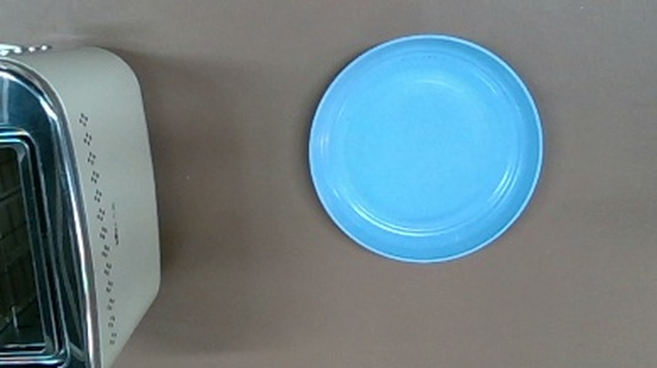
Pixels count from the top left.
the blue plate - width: 19.8 centimetres
